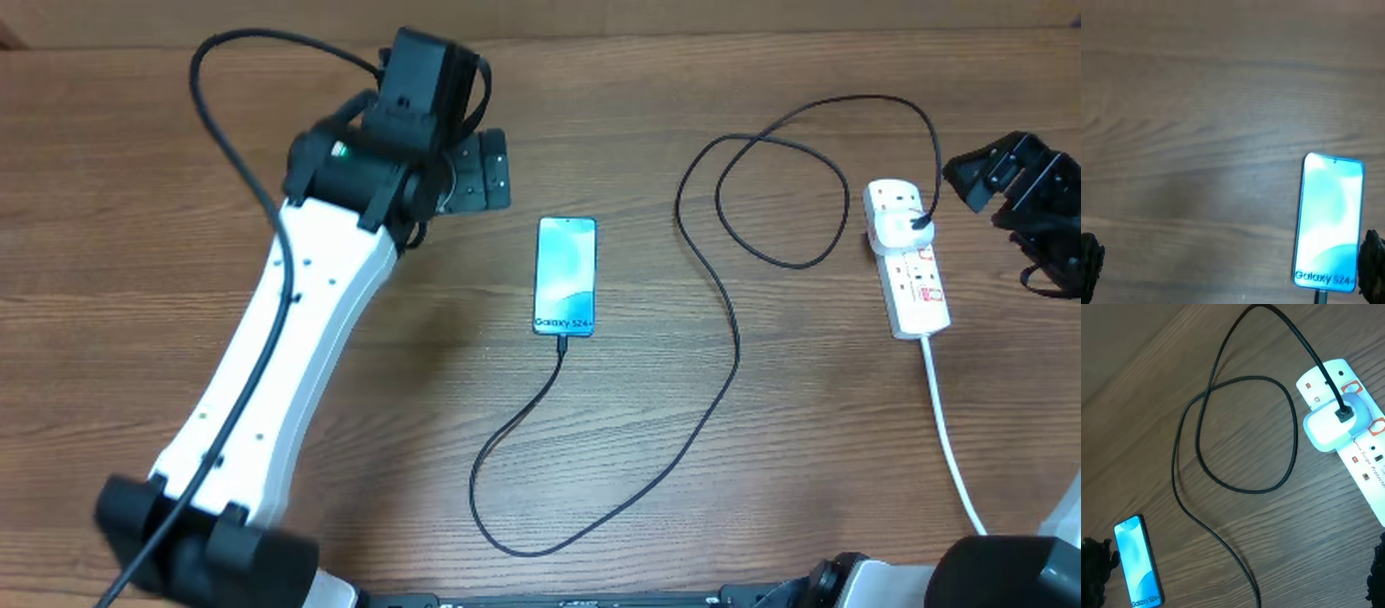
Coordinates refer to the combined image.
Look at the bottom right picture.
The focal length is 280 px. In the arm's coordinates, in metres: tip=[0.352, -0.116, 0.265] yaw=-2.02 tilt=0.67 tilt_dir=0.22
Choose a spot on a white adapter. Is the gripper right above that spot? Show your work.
White adapter: pixel (1330, 422)
Spot straight below the gripper: (1342, 500)
Gap right in the picture ≈ -0.004 m
Gap up in the picture ≈ 0.087 m
Picture right, in the arm's axes = (cos(yaw), sin(yaw)) = (cos(-2.02), sin(-2.02)) = (-0.434, -0.901)
Picture up, in the arm's axes = (-sin(yaw), cos(yaw)) = (0.901, -0.434)
Move = gap right × picture right + gap up × picture up = -0.004 × (-0.434, -0.901) + 0.087 × (0.901, -0.434) = (0.080, -0.034) m
New position = tip + move = (0.352, -0.116) + (0.080, -0.034) = (0.432, -0.150) m
Length of the move = √(0.080² + (-0.034)²) = 0.087 m
Lined up (within 0.02 m)? 0.087 ≥ 0.02, so no
